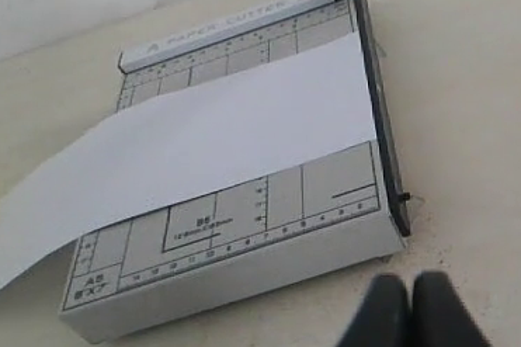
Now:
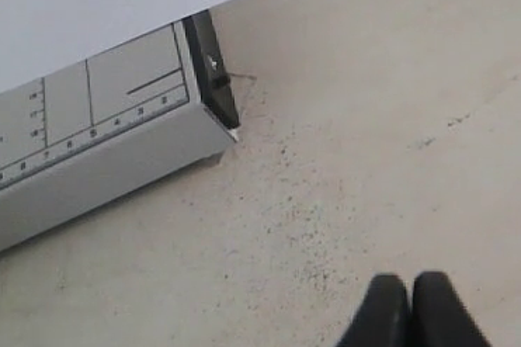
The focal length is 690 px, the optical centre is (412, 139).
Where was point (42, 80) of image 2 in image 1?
[267, 179]
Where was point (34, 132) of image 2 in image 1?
[257, 218]
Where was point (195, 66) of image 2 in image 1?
[386, 183]
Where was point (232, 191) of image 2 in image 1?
hidden
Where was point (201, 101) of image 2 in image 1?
[388, 211]
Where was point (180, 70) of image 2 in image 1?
[374, 185]
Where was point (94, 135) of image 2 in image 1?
[304, 225]
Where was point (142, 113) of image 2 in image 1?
[342, 213]
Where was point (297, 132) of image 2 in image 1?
[454, 247]
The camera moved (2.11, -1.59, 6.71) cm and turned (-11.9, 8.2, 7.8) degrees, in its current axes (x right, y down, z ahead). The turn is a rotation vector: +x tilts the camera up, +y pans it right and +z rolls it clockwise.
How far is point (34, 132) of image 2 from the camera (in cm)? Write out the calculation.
Same point in image 1: (257, 218)
Lens distortion: small
Corrected for the turn = (257, 218) rotated by (11.9, -8.2, -7.8) degrees = (153, 103)
Disparity in x = 153 - 34 = 119 px
Pixels from centre = 153 - 412 = -259 px
Depth = (focal length * move right - pixels from centre * move ahead) / disparity = (690 * 2.11 - (-259) * 6.71) / 119 = (1455.9 - (-1737.89)) / 119 = 3193.79 / 119 = 26.8 cm
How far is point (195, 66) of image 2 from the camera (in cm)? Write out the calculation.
Same point in image 1: (386, 183)
Lens distortion: small
Corrected for the turn = (386, 183) rotated by (11.9, -8.2, -7.8) degrees = (282, 49)
Disparity in x = 282 - 195 = 87 px
Pixels from centre = 282 - 412 = -130 px
Depth = (focal length * move right - pixels from centre * move ahead) / disparity = (690 * 2.11 - (-130) * 6.71) / 87 = (1455.9 - (-872.3)) / 87 = 2328.2 / 87 = 26.8 cm
